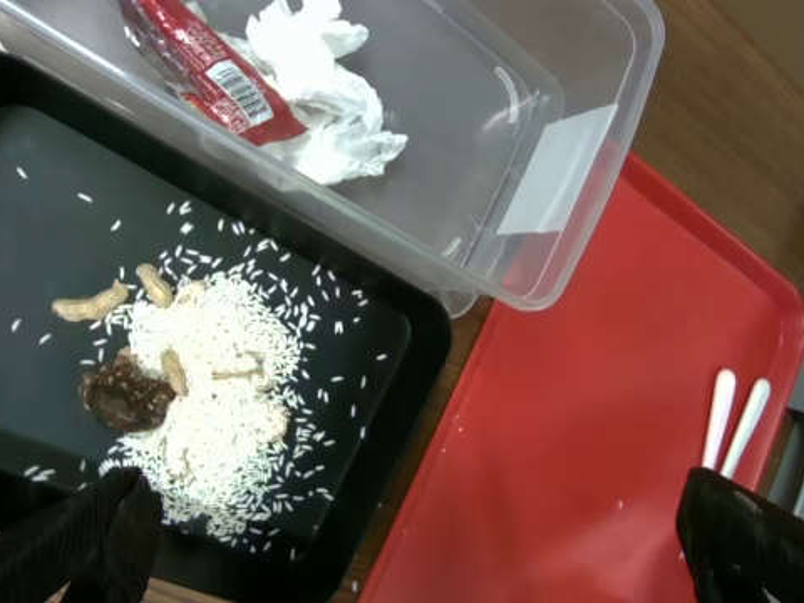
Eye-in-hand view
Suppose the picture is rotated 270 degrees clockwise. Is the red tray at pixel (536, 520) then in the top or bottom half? Top.
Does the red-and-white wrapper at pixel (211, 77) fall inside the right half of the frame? No.
